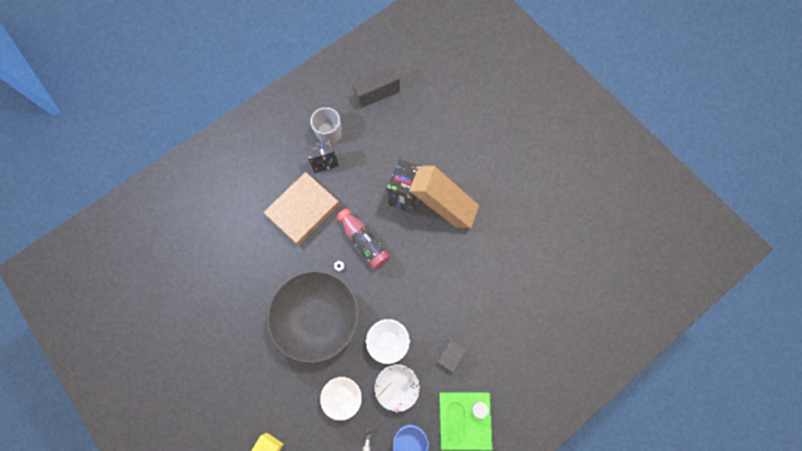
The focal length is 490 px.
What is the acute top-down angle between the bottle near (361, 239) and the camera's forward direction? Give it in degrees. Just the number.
36
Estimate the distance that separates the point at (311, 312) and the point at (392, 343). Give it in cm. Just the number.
19.5
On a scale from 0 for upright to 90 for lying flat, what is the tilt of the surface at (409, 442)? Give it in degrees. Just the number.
90
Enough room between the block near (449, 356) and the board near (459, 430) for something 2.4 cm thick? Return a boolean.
True
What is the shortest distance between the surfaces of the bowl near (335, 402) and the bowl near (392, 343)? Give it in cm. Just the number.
6.4
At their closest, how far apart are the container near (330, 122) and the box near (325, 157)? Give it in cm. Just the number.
2.4
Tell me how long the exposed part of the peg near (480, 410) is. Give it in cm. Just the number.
2.6
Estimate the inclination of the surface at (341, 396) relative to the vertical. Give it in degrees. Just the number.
89
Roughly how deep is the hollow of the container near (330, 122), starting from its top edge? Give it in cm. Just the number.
6.2
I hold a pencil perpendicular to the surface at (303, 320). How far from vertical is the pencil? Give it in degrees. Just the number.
1
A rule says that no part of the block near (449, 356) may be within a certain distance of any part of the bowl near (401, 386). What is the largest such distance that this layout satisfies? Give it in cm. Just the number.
5.5
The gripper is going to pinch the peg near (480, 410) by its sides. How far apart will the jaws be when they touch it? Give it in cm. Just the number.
3.1
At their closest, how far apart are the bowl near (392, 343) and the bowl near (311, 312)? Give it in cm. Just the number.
2.9
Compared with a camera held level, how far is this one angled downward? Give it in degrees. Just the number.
74
